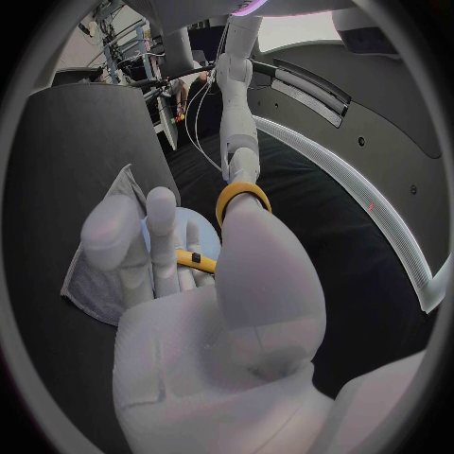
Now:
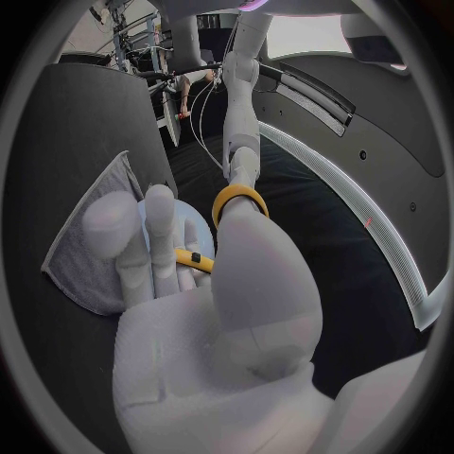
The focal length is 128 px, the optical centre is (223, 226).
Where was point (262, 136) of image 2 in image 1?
[259, 131]
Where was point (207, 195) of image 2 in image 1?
[209, 195]
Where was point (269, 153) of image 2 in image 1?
[267, 147]
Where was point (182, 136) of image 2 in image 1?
[179, 139]
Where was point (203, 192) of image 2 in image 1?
[205, 193]
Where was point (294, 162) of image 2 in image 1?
[293, 154]
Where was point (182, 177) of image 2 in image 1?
[182, 180]
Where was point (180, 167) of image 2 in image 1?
[179, 171]
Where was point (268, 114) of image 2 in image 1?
[263, 108]
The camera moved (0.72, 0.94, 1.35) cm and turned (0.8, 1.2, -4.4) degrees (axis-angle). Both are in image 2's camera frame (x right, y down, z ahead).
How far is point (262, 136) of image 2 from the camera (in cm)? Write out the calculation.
Same point in image 1: (259, 131)
Lens distortion: too large to triangulate
Depth by eye ≈ 227.4 cm
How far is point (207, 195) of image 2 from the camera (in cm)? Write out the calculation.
Same point in image 1: (209, 195)
Lens distortion: too large to triangulate
Depth by eye ≈ 134.2 cm
